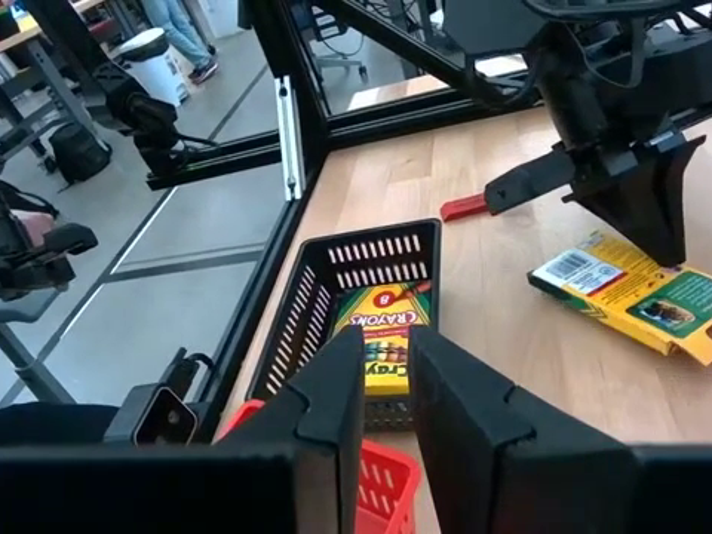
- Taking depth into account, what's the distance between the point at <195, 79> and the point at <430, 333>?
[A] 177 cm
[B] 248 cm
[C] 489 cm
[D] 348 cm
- [C] 489 cm
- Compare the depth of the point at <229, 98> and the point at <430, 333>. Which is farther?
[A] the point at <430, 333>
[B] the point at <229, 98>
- [B] the point at <229, 98>
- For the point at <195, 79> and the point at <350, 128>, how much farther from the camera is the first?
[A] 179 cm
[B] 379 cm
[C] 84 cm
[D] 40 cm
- [B] 379 cm
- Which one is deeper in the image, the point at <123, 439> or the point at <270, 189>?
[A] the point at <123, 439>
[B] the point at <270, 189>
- [B] the point at <270, 189>
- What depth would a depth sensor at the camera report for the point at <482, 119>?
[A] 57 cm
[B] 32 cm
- [A] 57 cm
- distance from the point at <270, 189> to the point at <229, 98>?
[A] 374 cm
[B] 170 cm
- [B] 170 cm
